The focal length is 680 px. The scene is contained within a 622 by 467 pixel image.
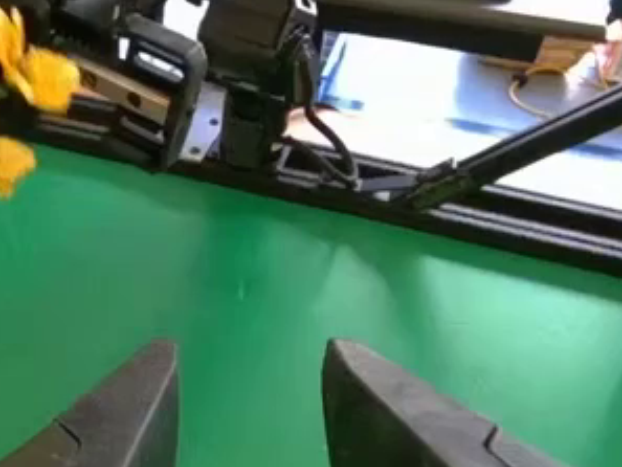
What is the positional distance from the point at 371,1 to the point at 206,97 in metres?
0.287

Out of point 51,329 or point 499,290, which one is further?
point 499,290

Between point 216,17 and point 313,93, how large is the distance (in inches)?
4.03

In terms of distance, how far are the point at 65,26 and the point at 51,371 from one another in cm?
24.6

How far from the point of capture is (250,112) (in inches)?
22.20

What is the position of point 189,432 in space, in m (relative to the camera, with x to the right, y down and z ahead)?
(-0.072, 0.118, 0.392)

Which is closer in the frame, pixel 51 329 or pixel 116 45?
pixel 116 45

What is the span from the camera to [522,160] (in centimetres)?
55.2

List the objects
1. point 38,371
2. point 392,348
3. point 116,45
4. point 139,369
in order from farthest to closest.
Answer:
point 392,348 > point 38,371 > point 116,45 > point 139,369

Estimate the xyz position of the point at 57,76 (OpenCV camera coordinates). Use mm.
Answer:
(-88, -55, 227)

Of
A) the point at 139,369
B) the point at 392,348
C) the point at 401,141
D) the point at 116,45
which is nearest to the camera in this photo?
the point at 139,369

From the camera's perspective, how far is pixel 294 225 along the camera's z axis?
1.891 feet

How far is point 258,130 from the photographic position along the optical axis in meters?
0.572

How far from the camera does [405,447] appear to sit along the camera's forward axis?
0.077 meters

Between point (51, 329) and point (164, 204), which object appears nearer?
point (51, 329)

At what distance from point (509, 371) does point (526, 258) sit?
138 millimetres

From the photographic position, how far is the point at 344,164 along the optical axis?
0.613 m

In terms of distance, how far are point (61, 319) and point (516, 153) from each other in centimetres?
35.8

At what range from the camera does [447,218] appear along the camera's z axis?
59.6 centimetres

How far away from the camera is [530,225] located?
2.036 feet

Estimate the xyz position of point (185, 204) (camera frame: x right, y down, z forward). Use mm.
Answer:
(-108, -25, 574)

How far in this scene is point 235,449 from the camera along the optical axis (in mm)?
392

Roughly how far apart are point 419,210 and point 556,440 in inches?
8.57
